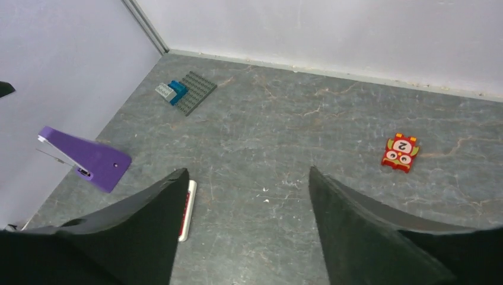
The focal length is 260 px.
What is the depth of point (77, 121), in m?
0.78
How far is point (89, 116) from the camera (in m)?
0.81
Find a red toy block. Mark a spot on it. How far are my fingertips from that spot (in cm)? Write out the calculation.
Where the fingertips would meet: pixel (247, 172), depth ≈ 14.9 cm
Red toy block: pixel (401, 152), depth ≈ 47.5 cm
Ahead = object depth - fingertip depth = 47.5 - 14.9 = 32.6 cm
Right of the fingertips ≈ 28.3 cm
Down from the fingertips ≈ 0.0 cm
Distance = sqrt(ahead^2 + right^2 + down^2) = sqrt(32.6^2 + 28.3^2 + 0.0^2) = 43.2 cm
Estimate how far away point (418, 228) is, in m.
0.06
